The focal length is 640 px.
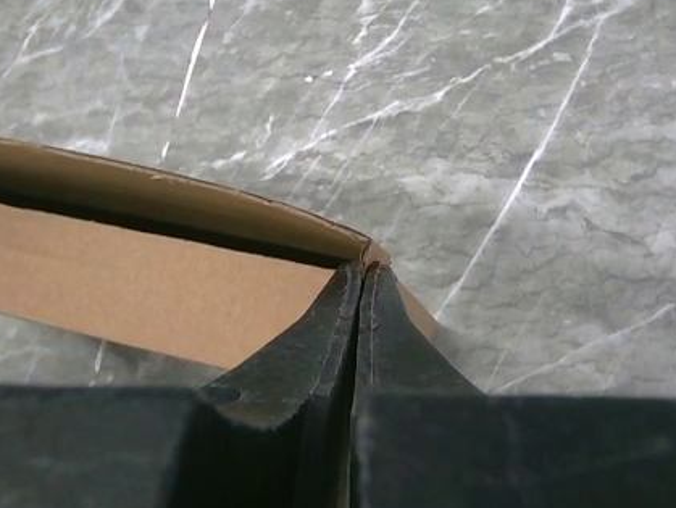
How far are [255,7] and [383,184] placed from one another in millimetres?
135

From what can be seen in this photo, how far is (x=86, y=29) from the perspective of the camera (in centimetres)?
37.5

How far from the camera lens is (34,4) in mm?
389

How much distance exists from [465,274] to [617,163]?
0.090 meters

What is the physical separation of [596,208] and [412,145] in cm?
9.3

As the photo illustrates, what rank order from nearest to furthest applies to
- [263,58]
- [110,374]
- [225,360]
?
[225,360] → [110,374] → [263,58]

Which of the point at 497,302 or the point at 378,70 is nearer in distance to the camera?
the point at 497,302

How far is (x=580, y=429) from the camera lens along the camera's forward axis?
3.2 cm

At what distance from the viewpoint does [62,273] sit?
17.8 cm

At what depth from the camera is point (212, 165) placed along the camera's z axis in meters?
0.331

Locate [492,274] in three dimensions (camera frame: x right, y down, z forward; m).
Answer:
(0.071, 0.009, 0.287)

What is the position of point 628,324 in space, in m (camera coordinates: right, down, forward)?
(0.126, 0.031, 0.269)

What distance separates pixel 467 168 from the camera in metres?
0.304

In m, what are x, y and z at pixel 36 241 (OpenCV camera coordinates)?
(-0.083, -0.004, 0.181)

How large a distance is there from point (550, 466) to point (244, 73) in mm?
337

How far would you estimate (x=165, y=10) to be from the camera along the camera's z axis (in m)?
0.368

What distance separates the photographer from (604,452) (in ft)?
0.104

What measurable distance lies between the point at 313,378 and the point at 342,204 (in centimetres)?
23.0

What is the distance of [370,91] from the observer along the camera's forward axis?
326 millimetres

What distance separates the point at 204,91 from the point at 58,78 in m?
0.091

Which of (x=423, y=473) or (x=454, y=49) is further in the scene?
(x=454, y=49)

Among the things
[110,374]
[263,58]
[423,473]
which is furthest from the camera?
[263,58]

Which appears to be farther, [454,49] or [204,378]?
[454,49]
